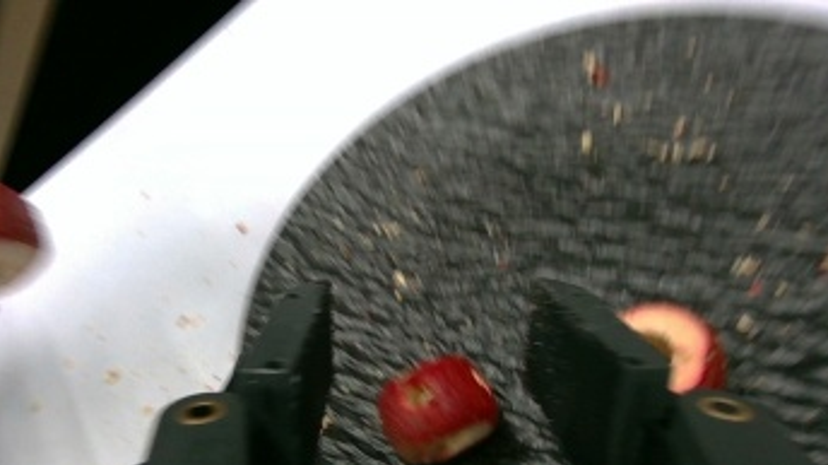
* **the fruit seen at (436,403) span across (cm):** 3.0
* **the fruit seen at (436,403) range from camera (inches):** 5.2
